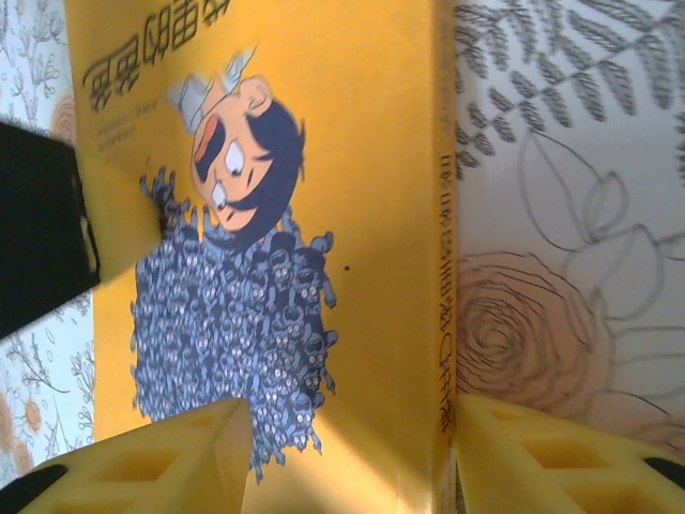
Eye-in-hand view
[INFO] offset from gripper axis to the yellow book at (284,129): 16 mm left / 56 mm up
[INFO] the yellow book at (284,129) along-axis offset from fingertips: 39 mm
